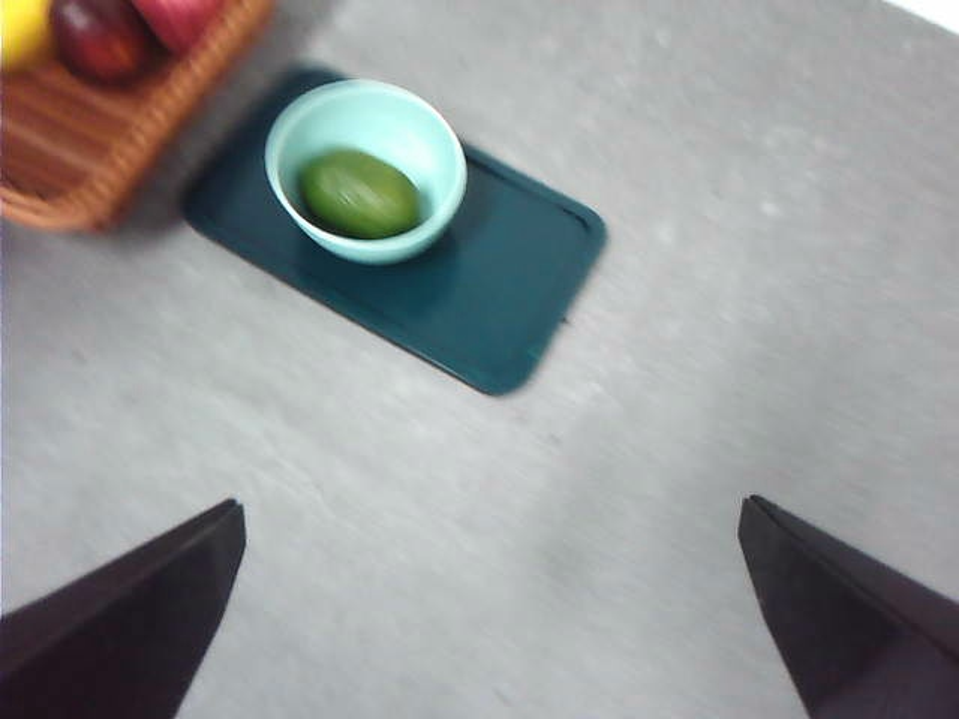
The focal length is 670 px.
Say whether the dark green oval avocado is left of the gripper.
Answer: Yes
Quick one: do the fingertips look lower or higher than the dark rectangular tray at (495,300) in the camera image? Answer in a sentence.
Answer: The fingertips are lower in the camera image.
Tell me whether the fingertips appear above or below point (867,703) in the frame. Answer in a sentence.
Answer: The fingertips appear above point (867,703) in the frame.
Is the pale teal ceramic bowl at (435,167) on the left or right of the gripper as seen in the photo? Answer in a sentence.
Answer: With the gripper as reference, the pale teal ceramic bowl sits to the left.
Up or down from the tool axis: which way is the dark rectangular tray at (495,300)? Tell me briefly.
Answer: You'd move down.
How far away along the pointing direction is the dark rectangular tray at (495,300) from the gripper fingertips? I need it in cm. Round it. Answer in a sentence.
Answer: Depth-wise, along the approach, the dark rectangular tray lies in front of the fingers by 35 centimetres.
